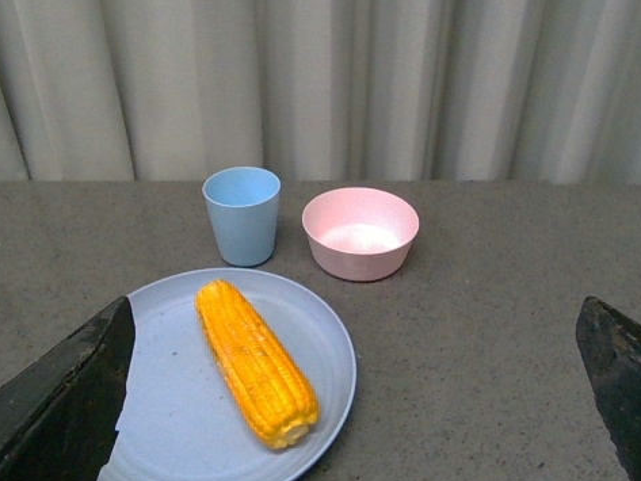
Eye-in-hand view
Prompt: In the wrist view, how should the gripper be shifted to sit in line with the corn seen at (270, 389)? Measure in mm.
Response: Left 29 mm; down 233 mm.

Prompt: Looking down the gripper's axis, how far ahead of the tips is the corn seen at (270, 389)? Measure in mm.
Response: 174 mm.

